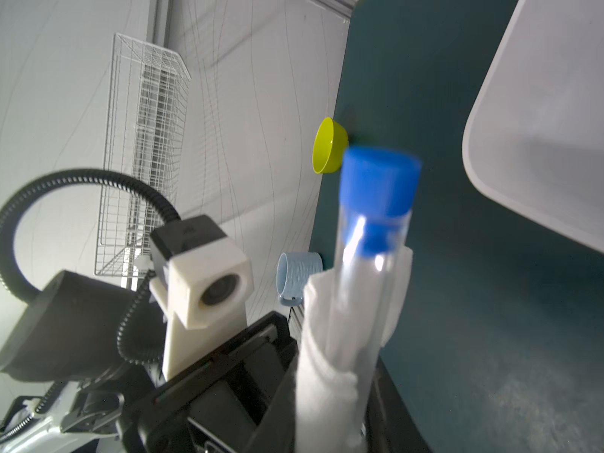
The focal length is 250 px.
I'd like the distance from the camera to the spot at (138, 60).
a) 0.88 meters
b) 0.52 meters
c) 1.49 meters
b) 0.52 meters

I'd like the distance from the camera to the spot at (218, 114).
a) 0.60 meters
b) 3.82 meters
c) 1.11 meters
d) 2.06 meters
a) 0.60 meters

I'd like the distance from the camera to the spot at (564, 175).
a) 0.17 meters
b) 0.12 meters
a) 0.17 meters

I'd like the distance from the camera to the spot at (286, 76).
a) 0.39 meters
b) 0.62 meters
b) 0.62 meters

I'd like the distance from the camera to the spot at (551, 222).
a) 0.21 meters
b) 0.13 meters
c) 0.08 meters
b) 0.13 meters

